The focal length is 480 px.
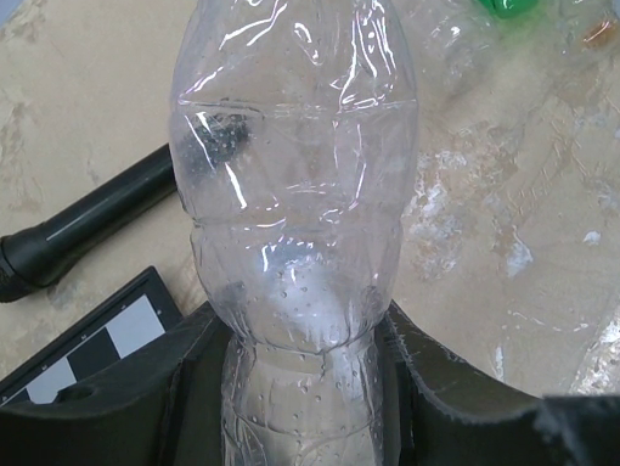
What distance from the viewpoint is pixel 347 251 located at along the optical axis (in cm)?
9.4

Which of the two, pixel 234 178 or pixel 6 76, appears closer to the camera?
pixel 234 178

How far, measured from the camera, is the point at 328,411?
0.095m

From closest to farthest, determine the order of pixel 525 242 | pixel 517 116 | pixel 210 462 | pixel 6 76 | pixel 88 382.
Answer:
1. pixel 88 382
2. pixel 210 462
3. pixel 525 242
4. pixel 517 116
5. pixel 6 76

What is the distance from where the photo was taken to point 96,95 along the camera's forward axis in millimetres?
440

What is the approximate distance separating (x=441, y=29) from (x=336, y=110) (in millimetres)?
285

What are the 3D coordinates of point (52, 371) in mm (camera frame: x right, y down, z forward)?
(-180, 97, 341)

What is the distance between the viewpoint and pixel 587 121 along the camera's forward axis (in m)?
0.313

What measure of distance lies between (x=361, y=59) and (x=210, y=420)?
0.086 m

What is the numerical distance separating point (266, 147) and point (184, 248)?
0.288 m

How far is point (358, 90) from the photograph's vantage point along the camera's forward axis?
0.097m

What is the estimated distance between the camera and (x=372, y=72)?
0.323ft

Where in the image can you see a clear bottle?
(293, 167)

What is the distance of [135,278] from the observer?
34.5 centimetres

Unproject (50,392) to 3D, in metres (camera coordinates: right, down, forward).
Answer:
(-0.179, 0.110, 0.337)

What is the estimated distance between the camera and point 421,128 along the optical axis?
1.130ft

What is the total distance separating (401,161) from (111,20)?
18.36 inches

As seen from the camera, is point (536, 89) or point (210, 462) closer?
point (210, 462)
